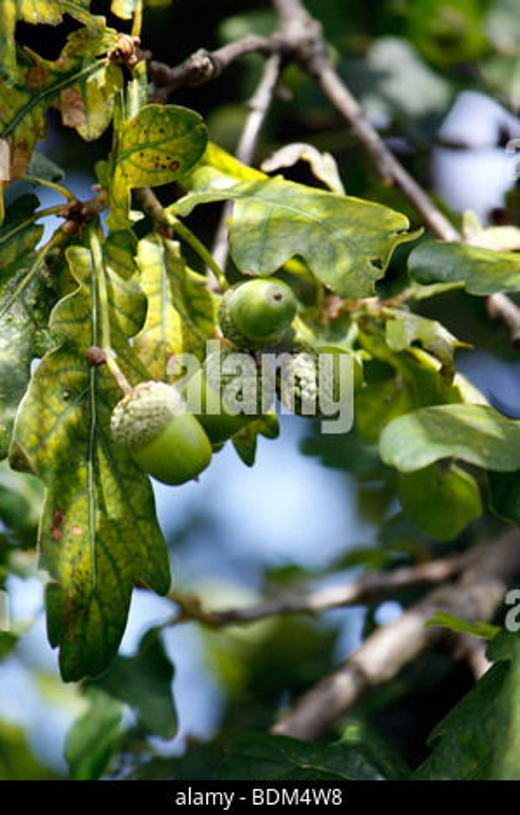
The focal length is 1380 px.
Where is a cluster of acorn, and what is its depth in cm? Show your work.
Pixel: (212, 423)
Opposite edges: (141, 467), (290, 288)
Size in the image = √((290 - 141)² + (467 - 288)²) = 233 px
Real size ≈ 6.0 cm
Depth = focal length · real size / size in the image = 1380 · 6.0 / 233 = 35.5 cm
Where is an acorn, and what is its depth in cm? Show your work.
Pixel: (162, 434)
Opposite edges: (129, 394), (196, 475)
Size in the image = √((196 - 129)² + (475 - 394)²) = 105 px
Real size ≈ 2.7 cm
Depth = focal length · real size / size in the image = 1380 · 2.7 / 105 = 35.5 cm
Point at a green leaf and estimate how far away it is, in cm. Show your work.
Pixel: (87, 482)
Opposite edges: (73, 247), (97, 673)
Size in the image = √((97 - 73)² + (673 - 247)²) = 427 px
Real size ≈ 11.4 cm
Depth = focal length · real size / size in the image = 1380 · 11.4 / 427 = 36.8 cm
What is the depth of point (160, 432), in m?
0.351
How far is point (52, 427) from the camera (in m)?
0.368
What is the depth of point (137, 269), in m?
0.391
